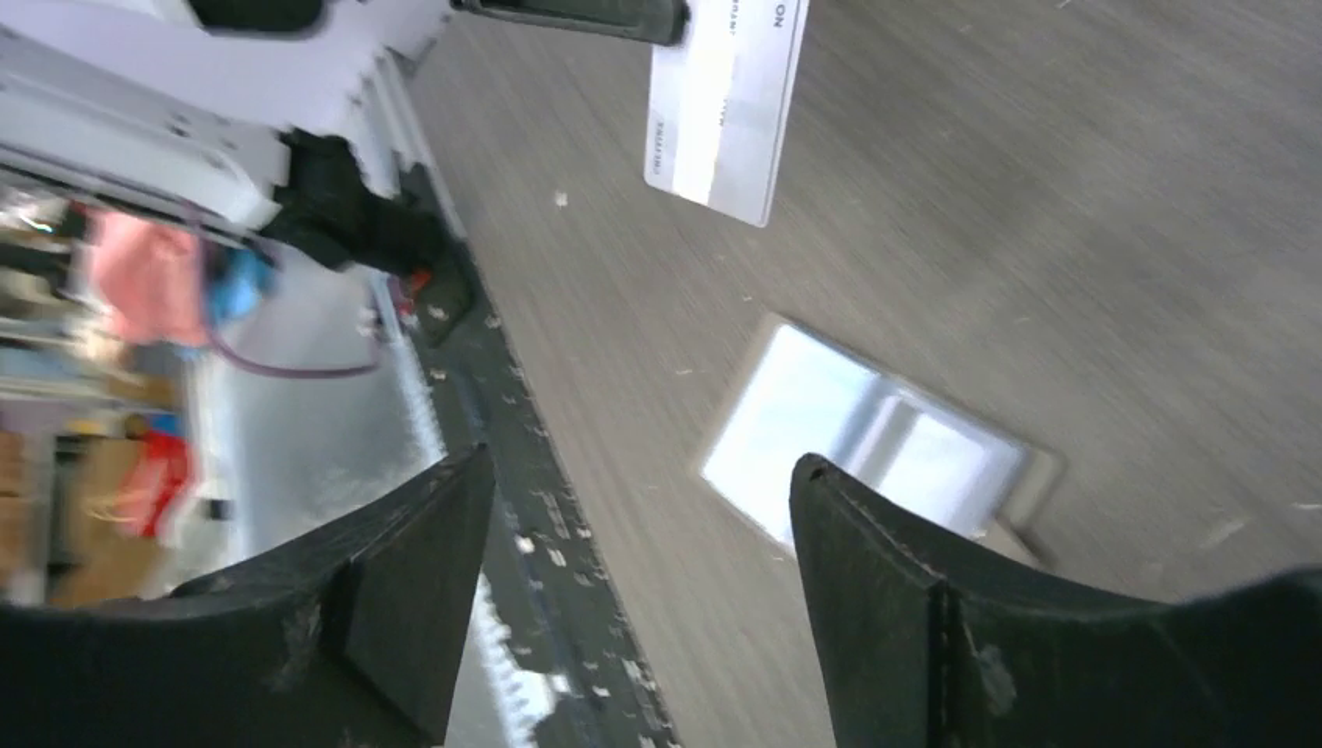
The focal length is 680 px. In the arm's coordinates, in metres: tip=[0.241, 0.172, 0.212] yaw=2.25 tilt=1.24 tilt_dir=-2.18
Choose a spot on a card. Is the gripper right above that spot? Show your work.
Card: at (727, 97)
Going straight down, the gripper lands at: (924, 516)
Offset right in the picture ≈ 0.002 m
Offset up in the picture ≈ 0.118 m
Picture right, in the arm's axes = (cos(yaw), sin(yaw)) = (cos(2.25), sin(2.25)) = (-0.628, 0.778)
Picture up, in the arm's axes = (-sin(yaw), cos(yaw)) = (-0.778, -0.628)
Move = offset right × picture right + offset up × picture up = 0.002 × (-0.628, 0.778) + 0.118 × (-0.778, -0.628) = (-0.093, -0.073) m
New position = tip + move = (0.241, 0.172) + (-0.093, -0.073) = (0.148, 0.099) m
Length of the move = √((-0.093)² + (-0.073)²) = 0.118 m
Lined up (within 0.02 m)? 0.118 ≥ 0.02, so no
